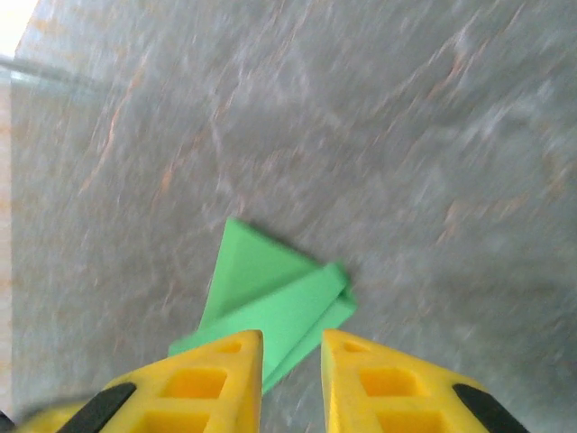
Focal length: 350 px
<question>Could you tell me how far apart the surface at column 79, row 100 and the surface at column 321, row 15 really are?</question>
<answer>33.1 cm</answer>
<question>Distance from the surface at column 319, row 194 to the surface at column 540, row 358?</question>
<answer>9.4 cm</answer>
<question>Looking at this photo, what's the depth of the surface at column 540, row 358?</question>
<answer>9.9 cm</answer>
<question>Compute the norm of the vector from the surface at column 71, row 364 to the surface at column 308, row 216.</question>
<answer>36.4 cm</answer>
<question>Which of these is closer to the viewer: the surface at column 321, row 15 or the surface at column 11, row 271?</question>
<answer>The surface at column 321, row 15</answer>
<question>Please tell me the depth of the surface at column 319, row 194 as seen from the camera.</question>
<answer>15.3 cm</answer>
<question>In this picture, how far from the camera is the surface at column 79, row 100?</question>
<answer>37.7 cm</answer>
